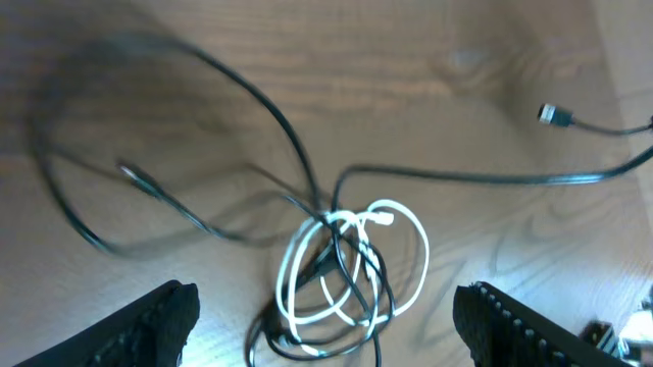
does the gripper need to shift left to line up with the white coil at pixel [351, 267]
No
How far must you still advance to be level with the white coil at pixel [351, 267]?
Around 0.152 metres
